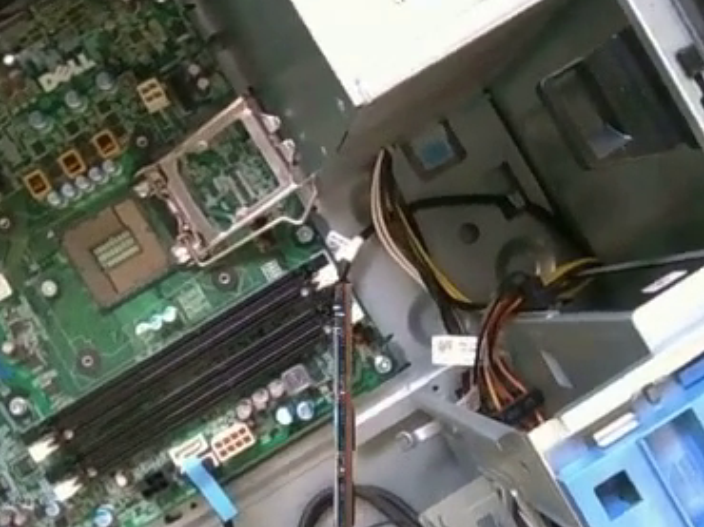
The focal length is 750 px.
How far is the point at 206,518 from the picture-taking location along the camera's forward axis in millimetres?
357

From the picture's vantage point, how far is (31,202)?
0.345 m

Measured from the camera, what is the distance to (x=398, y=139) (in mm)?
351

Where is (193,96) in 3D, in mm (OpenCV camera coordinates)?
(-75, -78, 358)

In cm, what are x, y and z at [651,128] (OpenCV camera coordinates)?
(8.7, -3.9, 23.1)

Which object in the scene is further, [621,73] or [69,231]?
[69,231]

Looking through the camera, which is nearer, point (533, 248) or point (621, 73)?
point (621, 73)

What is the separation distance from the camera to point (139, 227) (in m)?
0.347

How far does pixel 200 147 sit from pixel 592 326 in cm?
18.8

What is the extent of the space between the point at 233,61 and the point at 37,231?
12.3 cm

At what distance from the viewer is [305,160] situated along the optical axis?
0.333m

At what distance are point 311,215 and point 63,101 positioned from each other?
0.128 meters

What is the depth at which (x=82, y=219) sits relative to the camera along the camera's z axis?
346 millimetres

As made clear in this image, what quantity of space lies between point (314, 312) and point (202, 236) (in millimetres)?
63

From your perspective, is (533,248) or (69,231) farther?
(533,248)

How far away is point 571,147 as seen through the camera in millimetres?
232

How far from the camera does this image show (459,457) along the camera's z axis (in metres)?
0.355
